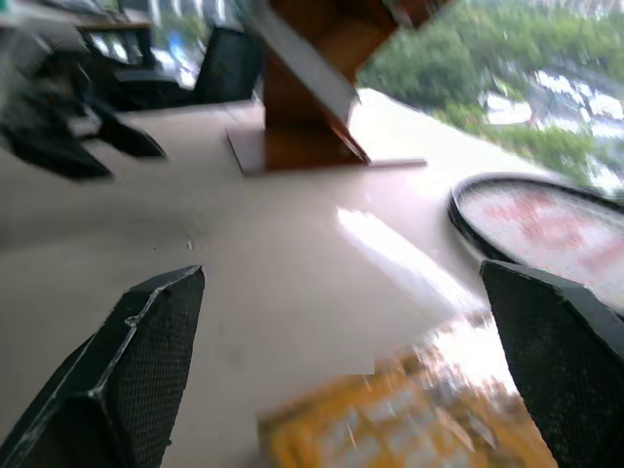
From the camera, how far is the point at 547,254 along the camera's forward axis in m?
0.400

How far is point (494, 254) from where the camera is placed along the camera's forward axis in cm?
37.7

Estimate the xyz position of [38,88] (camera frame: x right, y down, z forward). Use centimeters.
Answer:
(-20.6, -11.1, 29.2)

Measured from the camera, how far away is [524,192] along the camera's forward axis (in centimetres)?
51.4

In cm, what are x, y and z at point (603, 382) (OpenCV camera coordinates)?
(5.0, 2.5, 6.4)

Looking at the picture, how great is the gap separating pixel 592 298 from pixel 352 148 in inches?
20.61

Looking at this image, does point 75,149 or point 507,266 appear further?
point 75,149

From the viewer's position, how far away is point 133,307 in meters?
0.073

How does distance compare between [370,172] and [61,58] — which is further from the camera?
[370,172]

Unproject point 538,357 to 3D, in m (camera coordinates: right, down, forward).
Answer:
(0.046, 0.025, 0.076)

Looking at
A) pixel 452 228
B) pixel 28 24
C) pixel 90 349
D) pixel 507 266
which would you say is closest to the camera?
pixel 90 349

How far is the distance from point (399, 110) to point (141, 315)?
0.810 m

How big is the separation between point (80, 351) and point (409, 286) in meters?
0.298

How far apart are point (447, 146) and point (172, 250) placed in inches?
19.18

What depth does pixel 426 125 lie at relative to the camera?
2.390 ft

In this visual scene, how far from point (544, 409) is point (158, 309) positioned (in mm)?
78

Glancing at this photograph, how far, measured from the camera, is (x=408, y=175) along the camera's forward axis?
1.717ft

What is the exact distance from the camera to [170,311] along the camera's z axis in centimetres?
8.1

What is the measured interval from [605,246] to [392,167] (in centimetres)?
26.6

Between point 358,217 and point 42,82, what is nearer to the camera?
point 42,82

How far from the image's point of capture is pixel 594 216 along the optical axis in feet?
1.560

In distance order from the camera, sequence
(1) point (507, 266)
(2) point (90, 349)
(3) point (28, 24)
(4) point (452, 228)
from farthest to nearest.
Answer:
1. (4) point (452, 228)
2. (3) point (28, 24)
3. (1) point (507, 266)
4. (2) point (90, 349)

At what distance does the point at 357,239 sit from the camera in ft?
1.259
